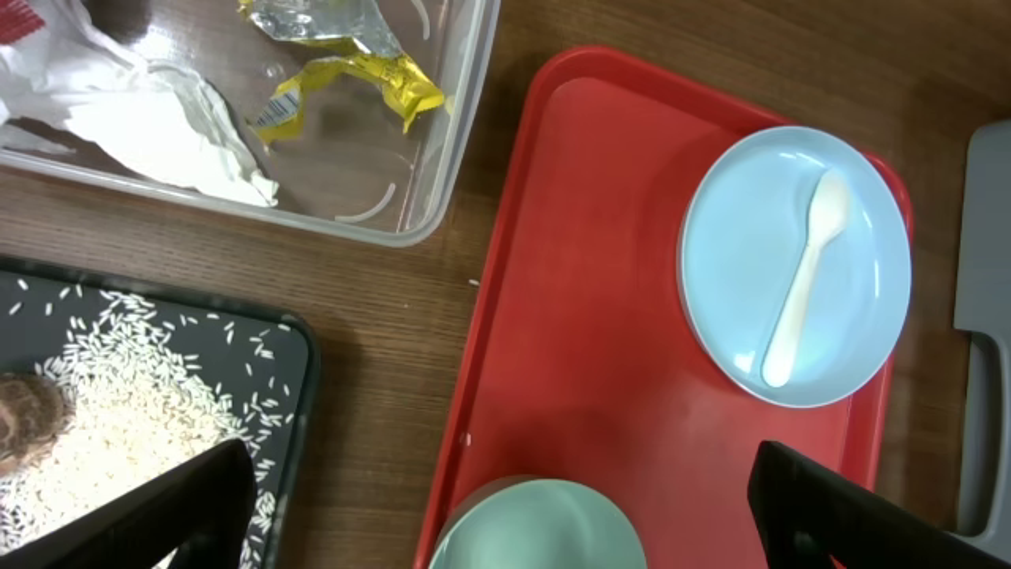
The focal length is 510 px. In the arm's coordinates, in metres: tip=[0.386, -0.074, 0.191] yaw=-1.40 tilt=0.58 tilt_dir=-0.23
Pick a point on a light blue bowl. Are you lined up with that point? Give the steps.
Light blue bowl: pixel (537, 530)
Where the gripper would land: (415, 370)
Offset right in the image ≈ 0.071 m
Offset up in the image ≈ -0.092 m
Image right, in the arm's axes = (cos(yaw), sin(yaw)) = (cos(-1.40), sin(-1.40)) = (0.170, -0.985)
Image up, in the arm's axes = (-sin(yaw), cos(yaw)) = (0.985, 0.170)
Move = offset right × image right + offset up × image up = 0.071 × (0.170, -0.985) + (-0.092) × (0.985, 0.170) = (-0.079, -0.086) m
Target = tip + move = (0.386, -0.074) + (-0.079, -0.086) = (0.307, -0.160) m
Distance to move = √((-0.079)² + (-0.086)²) = 0.117 m
Lined up (within 0.02 m)? 0.117 ≥ 0.02, so no
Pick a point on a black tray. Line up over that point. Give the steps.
Black tray: pixel (291, 356)
Where the gripper would land: (415, 370)
Offset right in the image ≈ -0.066 m
Offset up in the image ≈ 0.008 m
Image right, in the arm's axes = (cos(yaw), sin(yaw)) = (cos(-1.40), sin(-1.40)) = (0.170, -0.985)
Image up, in the arm's axes = (-sin(yaw), cos(yaw)) = (0.985, 0.170)
Move = offset right × image right + offset up × image up = -0.066 × (0.170, -0.985) + 0.008 × (0.985, 0.170) = (-0.003, 0.066) m
Target = tip + move = (0.386, -0.074) + (-0.003, 0.066) = (0.383, -0.008) m
Distance to move = √((-0.003)² + 0.066²) = 0.066 m
Lined up already (within 0.02 m)? 0.066 ≥ 0.02, so no
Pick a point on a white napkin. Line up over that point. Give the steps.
White napkin: pixel (174, 135)
Where the gripper would land: (415, 370)
Offset right in the image ≈ -0.116 m
Offset up in the image ≈ 0.112 m
Image right, in the arm's axes = (cos(yaw), sin(yaw)) = (cos(-1.40), sin(-1.40)) = (0.170, -0.985)
Image up, in the arm's axes = (-sin(yaw), cos(yaw)) = (0.985, 0.170)
Move = offset right × image right + offset up × image up = -0.116 × (0.170, -0.985) + 0.112 × (0.985, 0.170) = (0.091, 0.133) m
Target = tip + move = (0.386, -0.074) + (0.091, 0.133) = (0.477, 0.059) m
Distance to move = √(0.091² + 0.133²) = 0.161 m
Lined up already (within 0.02 m)? 0.161 ≥ 0.02, so no
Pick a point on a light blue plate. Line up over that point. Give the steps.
Light blue plate: pixel (795, 261)
Where the gripper would land: (415, 370)
Offset right in the image ≈ 0.258 m
Offset up in the image ≈ 0.071 m
Image right, in the arm's axes = (cos(yaw), sin(yaw)) = (cos(-1.40), sin(-1.40)) = (0.170, -0.985)
Image up, in the arm's axes = (-sin(yaw), cos(yaw)) = (0.985, 0.170)
Move = offset right × image right + offset up × image up = 0.258 × (0.170, -0.985) + 0.071 × (0.985, 0.170) = (0.114, -0.242) m
Target = tip + move = (0.386, -0.074) + (0.114, -0.242) = (0.500, -0.316) m
Distance to move = √(0.114² + (-0.242)²) = 0.268 m
Lined up already (within 0.02 m)? 0.268 ≥ 0.02, so no
